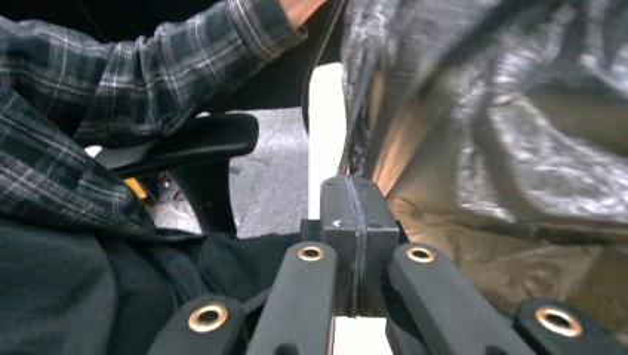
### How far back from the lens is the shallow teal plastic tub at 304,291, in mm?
not in the image

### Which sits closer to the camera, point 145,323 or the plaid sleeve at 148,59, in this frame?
point 145,323

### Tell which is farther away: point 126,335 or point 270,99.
point 270,99

